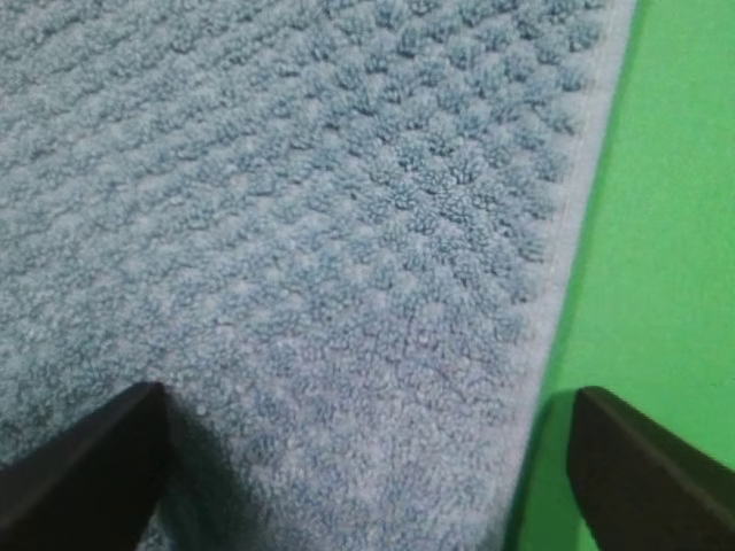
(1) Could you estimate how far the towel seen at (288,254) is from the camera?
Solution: Approximately 12.9 cm
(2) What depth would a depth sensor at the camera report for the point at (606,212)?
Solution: Approximately 13.4 cm
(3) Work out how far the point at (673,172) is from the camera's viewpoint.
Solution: Approximately 13.5 cm
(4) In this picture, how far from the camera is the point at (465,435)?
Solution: Approximately 13.0 cm
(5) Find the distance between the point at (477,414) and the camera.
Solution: Approximately 13.0 cm
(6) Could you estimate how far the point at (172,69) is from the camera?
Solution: Approximately 12.9 cm
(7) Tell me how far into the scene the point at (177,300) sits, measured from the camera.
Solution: Approximately 12.9 cm
